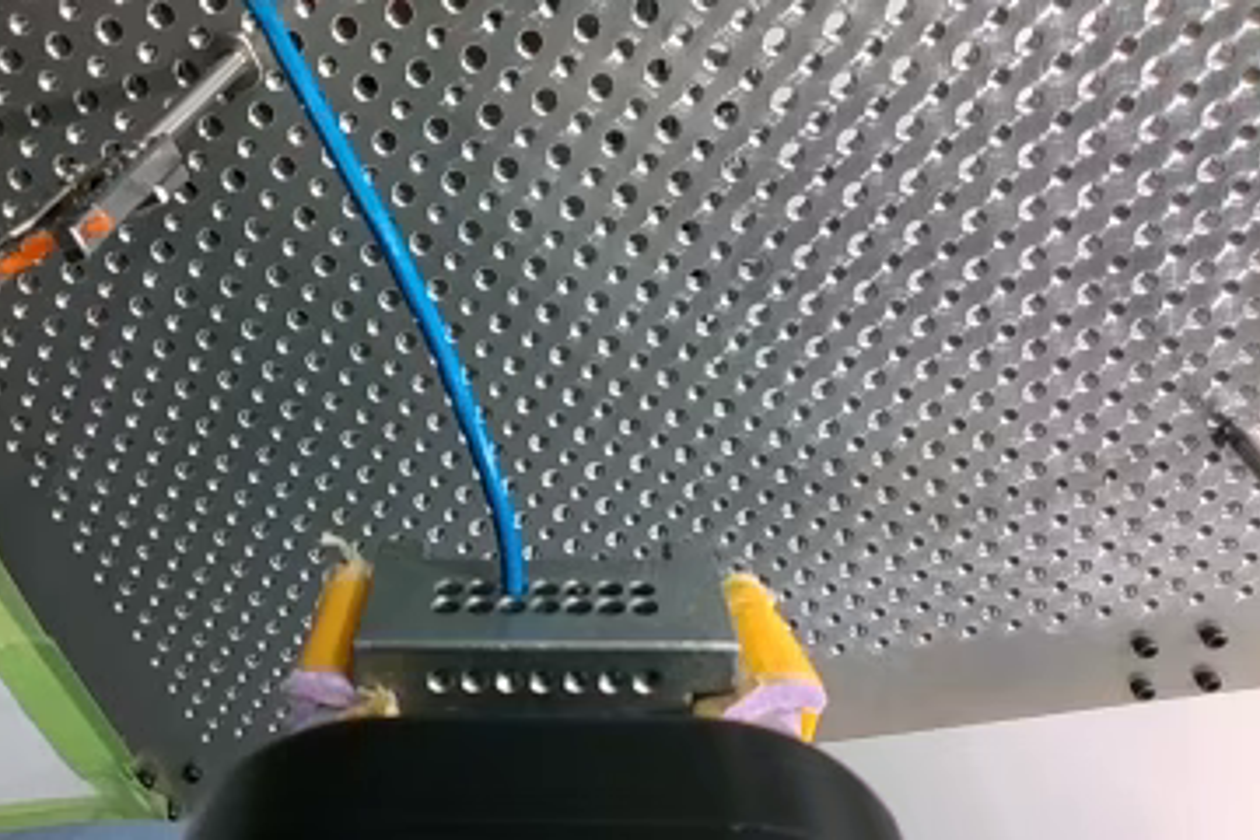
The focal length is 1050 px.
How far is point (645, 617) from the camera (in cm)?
11.5
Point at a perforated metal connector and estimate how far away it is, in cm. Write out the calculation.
Location: (614, 638)
Opposite edges: (363, 626), (737, 644)
Apparent size = √((737 - 363)² + (644 - 626)²) = 374 px
Actual size ≈ 4.0 cm
Depth = focal length · actual size / apparent size = 1050 · 4.0 / 374 = 11.2 cm
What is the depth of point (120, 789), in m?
0.618
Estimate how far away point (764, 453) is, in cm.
45.0
